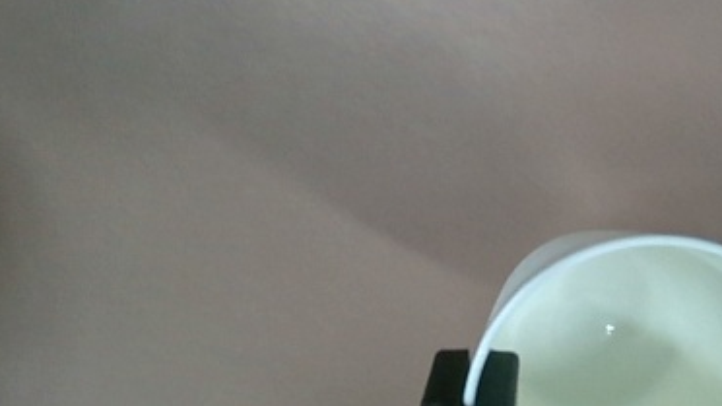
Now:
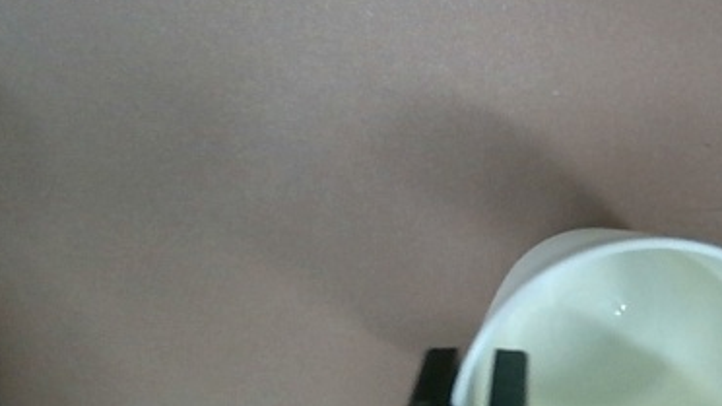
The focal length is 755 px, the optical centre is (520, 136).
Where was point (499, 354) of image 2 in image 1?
on the gripper
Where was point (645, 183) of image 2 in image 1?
[415, 14]
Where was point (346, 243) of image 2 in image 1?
[194, 62]
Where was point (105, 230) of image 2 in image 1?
[16, 54]
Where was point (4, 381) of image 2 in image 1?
out of view
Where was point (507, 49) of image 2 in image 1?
out of view
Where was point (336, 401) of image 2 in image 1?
[190, 184]
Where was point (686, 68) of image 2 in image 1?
out of view
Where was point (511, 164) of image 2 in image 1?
out of view
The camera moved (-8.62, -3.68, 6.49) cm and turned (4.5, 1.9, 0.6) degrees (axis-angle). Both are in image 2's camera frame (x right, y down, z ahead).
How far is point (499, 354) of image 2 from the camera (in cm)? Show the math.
Match in image 1: it moves with the camera, so can't triangulate
Estimated depth ≈ 15.7 cm
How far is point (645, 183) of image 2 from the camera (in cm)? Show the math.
Match in image 1: (415, 14)
Lens distortion: small
Corrected for the turn = (415, 14) rotated by (-4.5, -1.9, -0.6) degrees = (390, 75)
Parallax in x = 390 − 645 = -255 px
Pixels from centre = 390 − 520 = -130 px
Depth = (focal length × move right − pixels from centre × move ahead) ÷ parallax = (755 × (-8.62) − (-130) × 6.49) ÷ (-255) = (-6508.1 − (-843.7)) ÷ (-255) = -5664.4 ÷ (-255) = 22.2 cm
